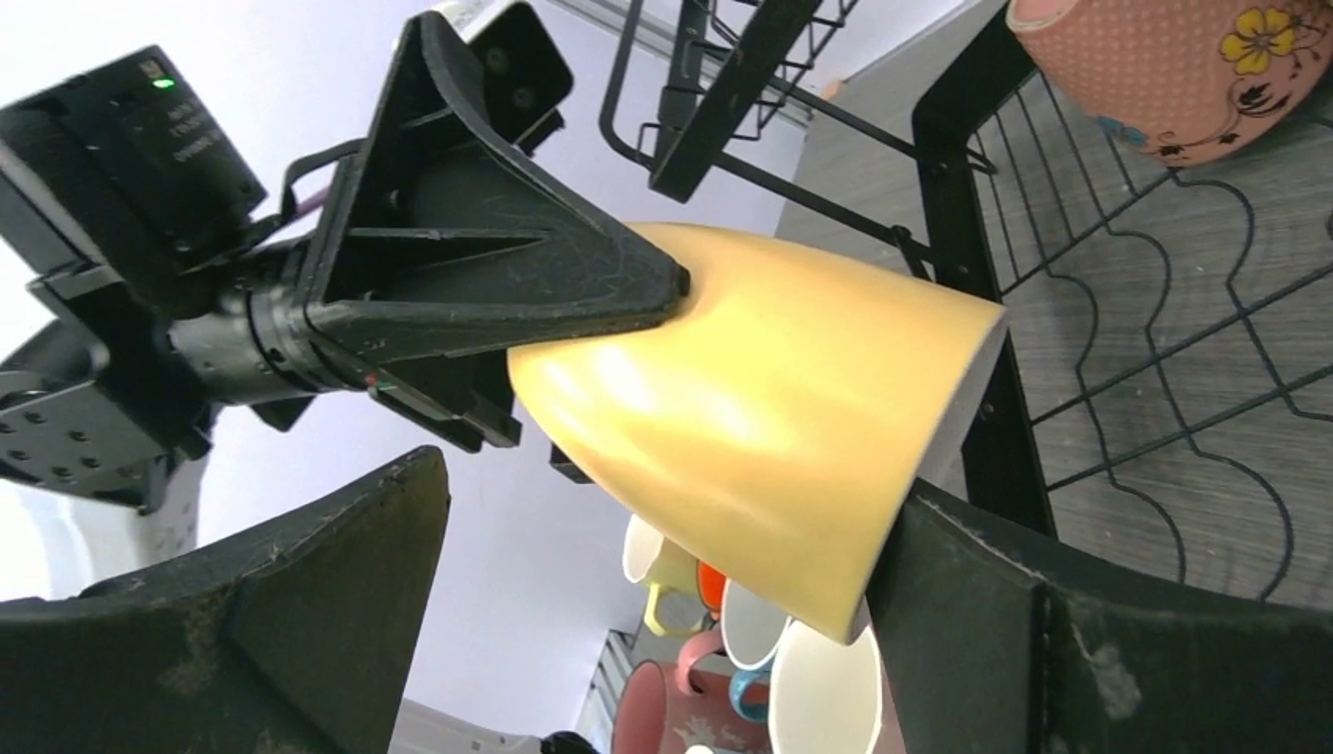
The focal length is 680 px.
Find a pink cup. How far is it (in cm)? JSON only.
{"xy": [678, 715], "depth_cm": 41.8}
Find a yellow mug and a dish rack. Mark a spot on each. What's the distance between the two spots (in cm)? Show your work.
Yellow mug: at (756, 417), depth ≈ 12.3 cm
Dish rack: at (1154, 446), depth ≈ 28.5 cm
Difference in the image plane ≈ 19.4 cm
Depth difference = 28.5 - 12.3 = 16.2 cm
Total distance = sqrt(difference in the image plane^2 + depth difference^2) = sqrt(19.4^2 + 16.2^2) = 25.3 cm
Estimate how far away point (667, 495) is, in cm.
13.4
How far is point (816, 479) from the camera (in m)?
0.118
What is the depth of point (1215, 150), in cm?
29.0
